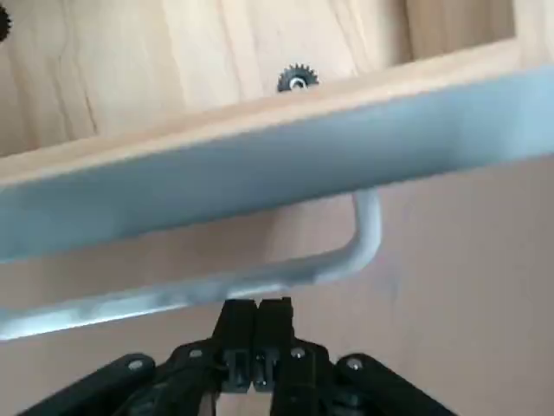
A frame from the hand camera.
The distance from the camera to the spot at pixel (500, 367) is 38.4 centimetres.
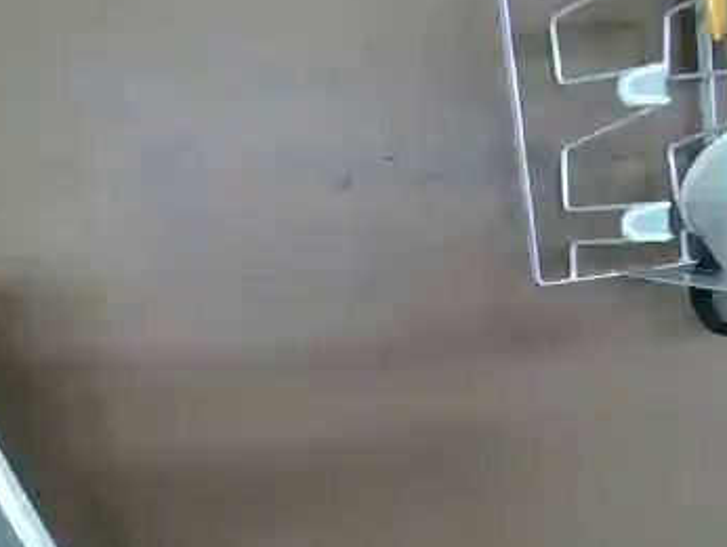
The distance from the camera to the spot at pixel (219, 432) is 58.5 centimetres.
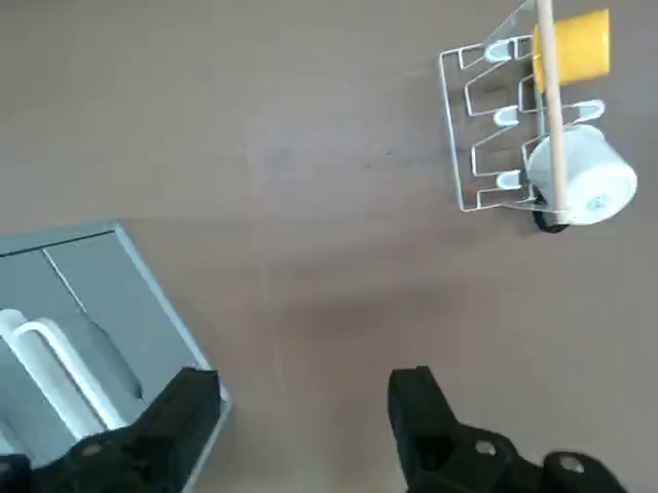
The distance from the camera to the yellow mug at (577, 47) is 40.9 centimetres.
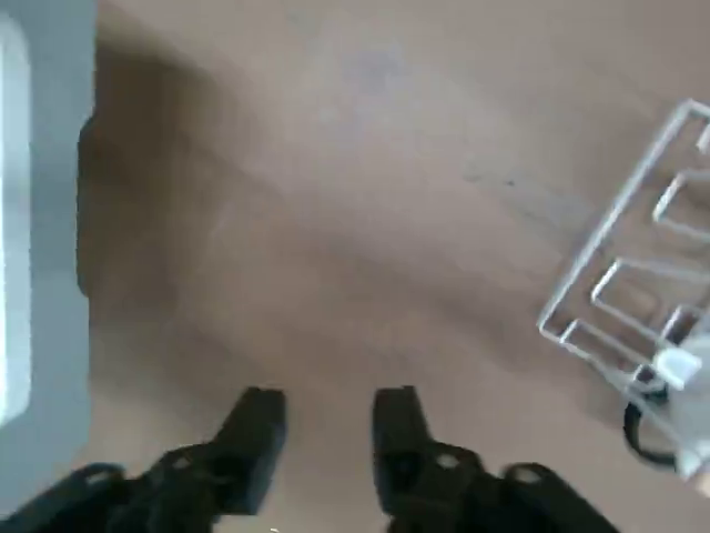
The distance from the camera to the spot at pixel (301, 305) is 42.9 centimetres.
